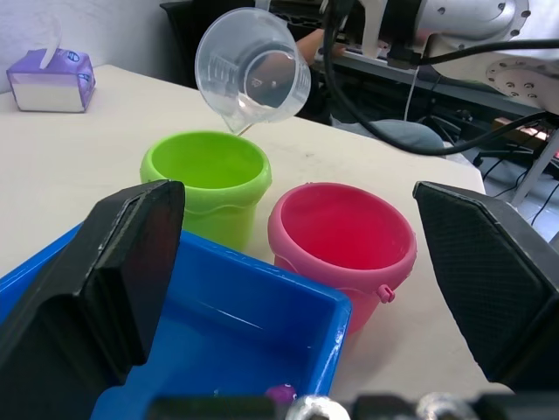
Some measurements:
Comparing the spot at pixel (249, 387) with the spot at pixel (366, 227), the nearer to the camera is the spot at pixel (249, 387).
